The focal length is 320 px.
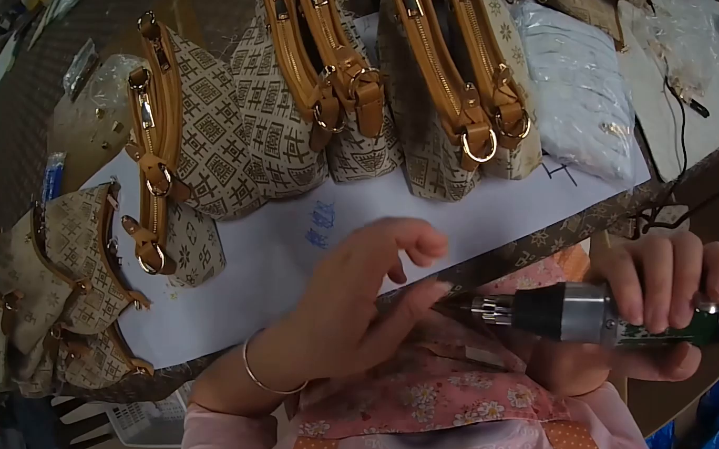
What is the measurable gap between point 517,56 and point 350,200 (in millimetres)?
242

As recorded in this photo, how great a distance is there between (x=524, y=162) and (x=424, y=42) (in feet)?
0.508

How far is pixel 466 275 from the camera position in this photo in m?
0.335

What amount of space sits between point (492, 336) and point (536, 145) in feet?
0.874

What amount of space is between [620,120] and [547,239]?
7.05 inches

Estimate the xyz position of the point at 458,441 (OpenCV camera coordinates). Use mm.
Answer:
(70, 160, 190)

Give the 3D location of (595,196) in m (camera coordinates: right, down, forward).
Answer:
(0.283, -0.035, 0.312)

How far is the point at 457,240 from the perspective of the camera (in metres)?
0.334

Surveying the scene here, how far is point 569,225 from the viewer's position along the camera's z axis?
31.7 centimetres

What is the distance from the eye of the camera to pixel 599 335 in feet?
0.416

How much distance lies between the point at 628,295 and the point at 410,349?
0.291m

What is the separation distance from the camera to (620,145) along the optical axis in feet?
0.904

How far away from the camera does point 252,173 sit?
0.324 metres

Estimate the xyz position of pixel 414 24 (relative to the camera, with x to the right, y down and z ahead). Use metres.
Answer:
(0.042, -0.166, 0.229)

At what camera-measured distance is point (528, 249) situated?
1.066 ft

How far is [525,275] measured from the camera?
1.489 feet

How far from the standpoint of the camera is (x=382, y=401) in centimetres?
23.4
